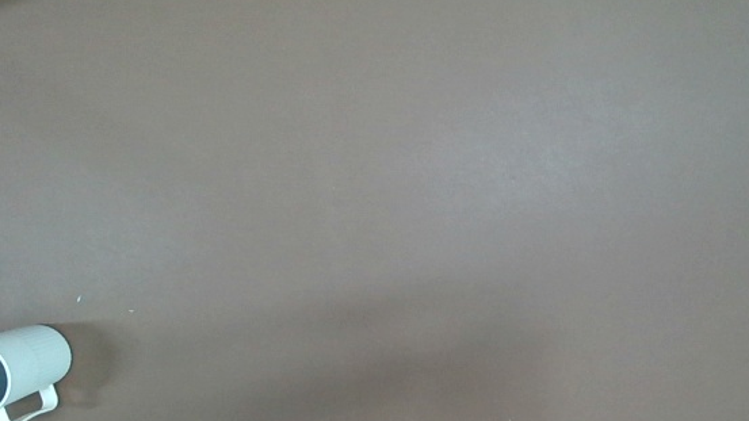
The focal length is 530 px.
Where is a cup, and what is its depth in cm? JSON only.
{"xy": [34, 352], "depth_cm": 58.3}
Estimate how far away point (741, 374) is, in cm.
60.3
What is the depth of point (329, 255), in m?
0.61
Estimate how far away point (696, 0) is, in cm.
55.0
